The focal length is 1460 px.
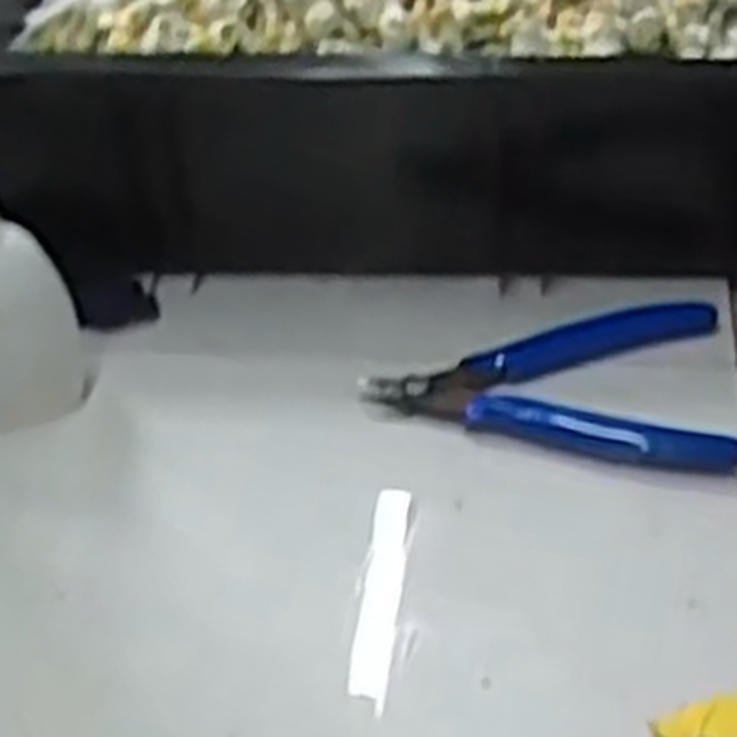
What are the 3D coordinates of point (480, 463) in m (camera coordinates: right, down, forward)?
(0.036, 0.030, 0.462)

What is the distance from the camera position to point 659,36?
61.1cm

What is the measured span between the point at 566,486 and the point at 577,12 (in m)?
0.240

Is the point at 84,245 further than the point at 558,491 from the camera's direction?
Yes

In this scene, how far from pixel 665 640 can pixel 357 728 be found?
0.089 m

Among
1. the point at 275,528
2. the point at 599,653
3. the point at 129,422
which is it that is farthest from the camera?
the point at 129,422

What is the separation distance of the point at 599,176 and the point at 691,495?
16.4 centimetres

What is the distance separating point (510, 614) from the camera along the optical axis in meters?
0.411

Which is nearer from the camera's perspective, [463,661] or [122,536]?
[463,661]

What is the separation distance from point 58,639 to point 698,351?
0.230 meters

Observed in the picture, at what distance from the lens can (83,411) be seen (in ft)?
1.639

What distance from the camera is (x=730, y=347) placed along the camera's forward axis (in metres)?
0.501

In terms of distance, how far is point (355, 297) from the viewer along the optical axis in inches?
21.09

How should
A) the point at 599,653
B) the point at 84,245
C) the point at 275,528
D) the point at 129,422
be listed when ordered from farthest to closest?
1. the point at 84,245
2. the point at 129,422
3. the point at 275,528
4. the point at 599,653

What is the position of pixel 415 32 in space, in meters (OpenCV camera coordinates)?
(0.020, -0.137, 0.601)

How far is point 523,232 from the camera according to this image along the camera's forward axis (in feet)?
1.919

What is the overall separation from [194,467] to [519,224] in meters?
0.183

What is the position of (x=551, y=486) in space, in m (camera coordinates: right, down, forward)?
(0.057, 0.037, 0.454)

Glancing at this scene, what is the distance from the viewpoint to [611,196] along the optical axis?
56.9 cm

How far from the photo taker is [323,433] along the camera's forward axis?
0.480 meters

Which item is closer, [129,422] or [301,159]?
[129,422]

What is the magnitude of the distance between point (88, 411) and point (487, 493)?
13.9 cm

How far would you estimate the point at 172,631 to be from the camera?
0.421 m
